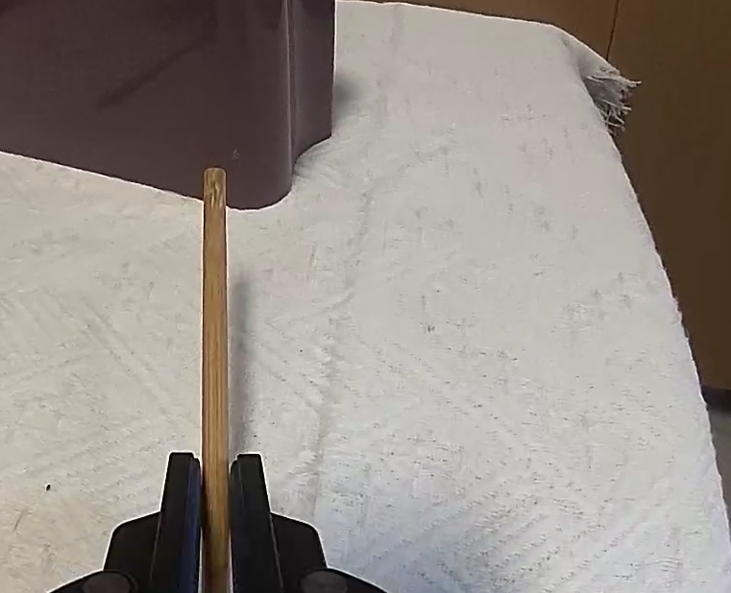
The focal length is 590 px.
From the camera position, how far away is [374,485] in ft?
0.519

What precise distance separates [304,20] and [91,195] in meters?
0.119

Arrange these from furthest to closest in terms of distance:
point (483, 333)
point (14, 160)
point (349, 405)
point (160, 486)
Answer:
1. point (14, 160)
2. point (483, 333)
3. point (349, 405)
4. point (160, 486)

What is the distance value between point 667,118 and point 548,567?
17.36 inches

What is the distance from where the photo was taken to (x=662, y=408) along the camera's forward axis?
18.3cm

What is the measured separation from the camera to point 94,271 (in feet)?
0.671

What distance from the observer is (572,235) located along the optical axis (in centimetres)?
23.6

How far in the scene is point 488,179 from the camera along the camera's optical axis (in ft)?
0.845

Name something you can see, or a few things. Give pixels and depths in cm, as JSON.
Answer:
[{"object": "maroon utensil caddy", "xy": [142, 60], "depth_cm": 19.9}]

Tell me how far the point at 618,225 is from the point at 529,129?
76 millimetres

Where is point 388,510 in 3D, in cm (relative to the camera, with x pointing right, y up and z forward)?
(0.8, -5.7, 15.3)

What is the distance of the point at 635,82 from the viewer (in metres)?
0.433

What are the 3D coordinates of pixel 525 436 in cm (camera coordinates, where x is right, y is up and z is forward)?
(5.0, -4.1, 17.3)

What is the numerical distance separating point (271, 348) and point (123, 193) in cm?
10.9

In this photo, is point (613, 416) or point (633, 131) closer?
point (613, 416)

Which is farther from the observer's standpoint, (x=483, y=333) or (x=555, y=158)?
(x=555, y=158)

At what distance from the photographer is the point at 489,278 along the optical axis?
8.48 inches

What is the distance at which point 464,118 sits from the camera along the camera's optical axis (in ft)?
0.961
